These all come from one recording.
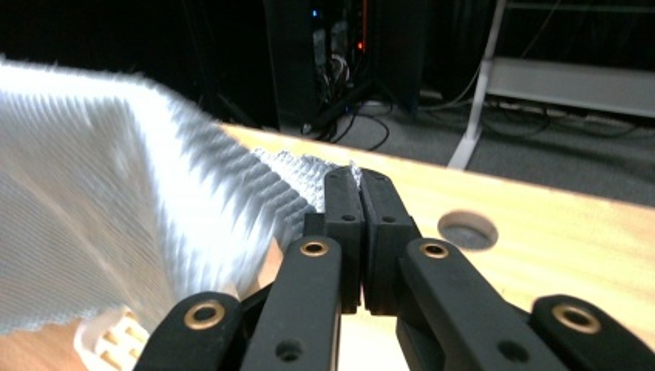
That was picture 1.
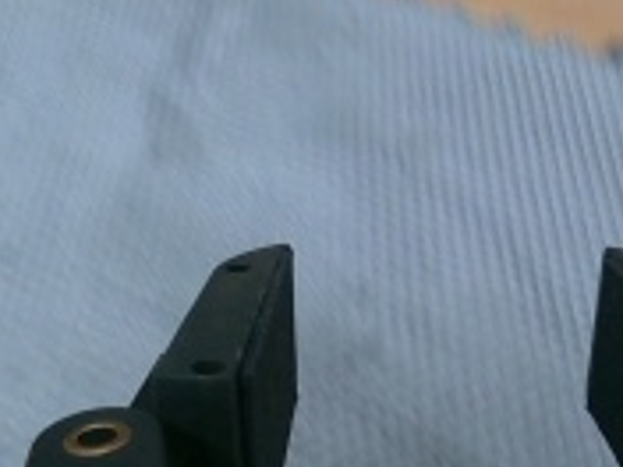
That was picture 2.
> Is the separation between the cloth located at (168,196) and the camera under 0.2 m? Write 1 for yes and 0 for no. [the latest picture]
1
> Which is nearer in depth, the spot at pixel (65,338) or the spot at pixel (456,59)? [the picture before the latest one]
the spot at pixel (65,338)
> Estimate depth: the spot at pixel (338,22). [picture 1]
1.71 m
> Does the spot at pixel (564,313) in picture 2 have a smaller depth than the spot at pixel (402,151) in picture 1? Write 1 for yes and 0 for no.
1
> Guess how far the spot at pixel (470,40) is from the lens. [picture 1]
1.61 m
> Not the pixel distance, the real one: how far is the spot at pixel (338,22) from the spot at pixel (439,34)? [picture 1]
0.51 m
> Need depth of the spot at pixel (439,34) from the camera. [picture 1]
1.69 m
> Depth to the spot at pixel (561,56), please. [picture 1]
1.45 m
